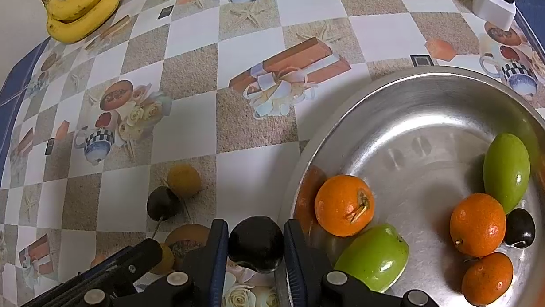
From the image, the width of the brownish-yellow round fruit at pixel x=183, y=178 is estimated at 24 mm.
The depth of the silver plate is 169 mm.
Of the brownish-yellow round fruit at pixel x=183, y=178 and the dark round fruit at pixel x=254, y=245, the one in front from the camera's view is the dark round fruit.
